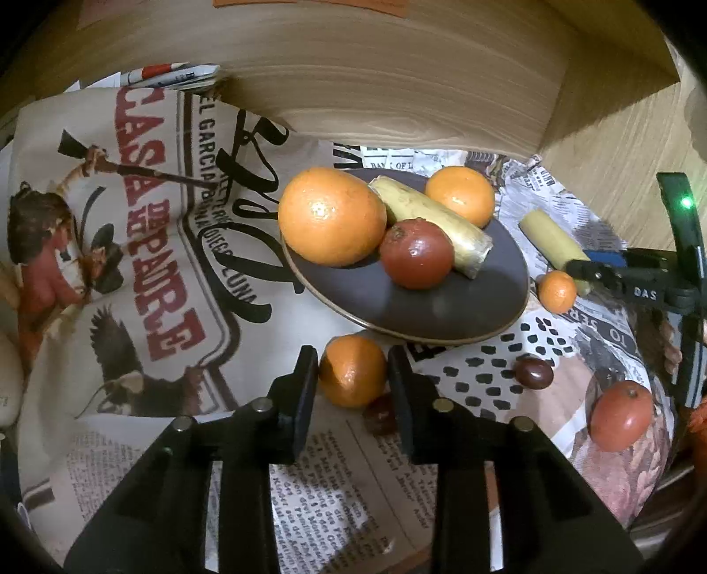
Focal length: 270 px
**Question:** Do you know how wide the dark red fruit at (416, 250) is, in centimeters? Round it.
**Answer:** 4 centimeters

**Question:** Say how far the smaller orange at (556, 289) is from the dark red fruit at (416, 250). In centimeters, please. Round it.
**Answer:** 13 centimeters

